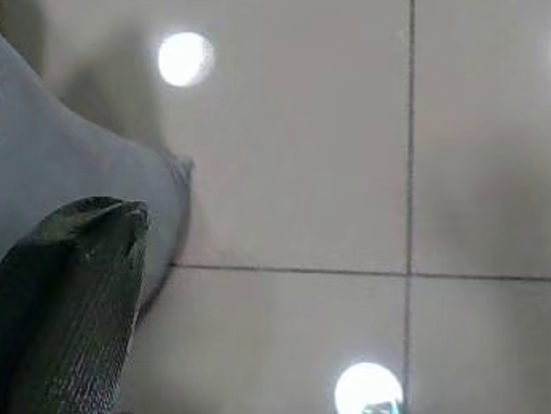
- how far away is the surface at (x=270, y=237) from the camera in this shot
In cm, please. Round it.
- 72 cm
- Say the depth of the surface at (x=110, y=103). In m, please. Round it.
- 0.81 m
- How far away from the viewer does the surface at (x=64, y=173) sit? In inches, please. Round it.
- 22 in
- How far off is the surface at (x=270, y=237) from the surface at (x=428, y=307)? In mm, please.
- 184 mm
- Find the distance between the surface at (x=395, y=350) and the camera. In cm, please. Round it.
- 67 cm
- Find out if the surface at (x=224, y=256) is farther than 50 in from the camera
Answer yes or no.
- no
